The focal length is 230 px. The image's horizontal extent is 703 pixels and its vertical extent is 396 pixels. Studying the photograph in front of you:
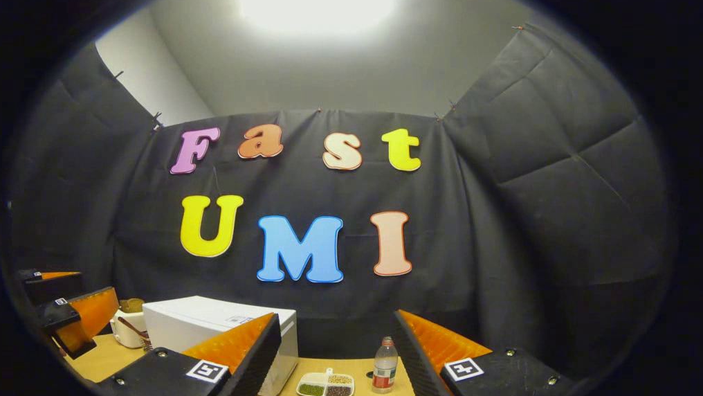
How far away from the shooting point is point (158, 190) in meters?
0.858

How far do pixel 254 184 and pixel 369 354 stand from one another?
96.7cm

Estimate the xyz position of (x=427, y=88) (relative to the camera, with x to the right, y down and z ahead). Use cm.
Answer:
(90.3, -147.8, 223.5)

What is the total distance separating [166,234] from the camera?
777mm

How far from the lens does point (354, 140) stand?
1.092 meters

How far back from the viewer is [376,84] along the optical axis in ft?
7.406

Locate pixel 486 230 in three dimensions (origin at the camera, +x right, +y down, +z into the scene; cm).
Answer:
(49.1, 11.5, 68.9)

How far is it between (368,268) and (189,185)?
968mm

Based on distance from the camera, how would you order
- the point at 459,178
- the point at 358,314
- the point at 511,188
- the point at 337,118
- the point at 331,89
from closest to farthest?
1. the point at 511,188
2. the point at 358,314
3. the point at 459,178
4. the point at 337,118
5. the point at 331,89

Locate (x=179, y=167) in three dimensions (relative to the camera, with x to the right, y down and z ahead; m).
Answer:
(-0.926, -0.222, 0.942)

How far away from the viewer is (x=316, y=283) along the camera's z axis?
792mm

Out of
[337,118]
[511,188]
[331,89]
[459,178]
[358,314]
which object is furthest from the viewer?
[331,89]

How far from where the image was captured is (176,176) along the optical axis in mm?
912

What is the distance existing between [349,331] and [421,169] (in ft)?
2.853

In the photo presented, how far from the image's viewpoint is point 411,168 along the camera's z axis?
1024mm

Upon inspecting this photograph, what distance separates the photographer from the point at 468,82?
2020 millimetres

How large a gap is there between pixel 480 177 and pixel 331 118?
832 mm

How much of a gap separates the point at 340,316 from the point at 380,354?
36.2 centimetres

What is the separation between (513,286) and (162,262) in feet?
4.703

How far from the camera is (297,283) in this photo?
0.787 metres

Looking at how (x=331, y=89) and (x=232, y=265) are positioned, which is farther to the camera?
(x=331, y=89)

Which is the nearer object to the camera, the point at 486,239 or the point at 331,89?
the point at 486,239

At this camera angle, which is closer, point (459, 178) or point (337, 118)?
point (459, 178)
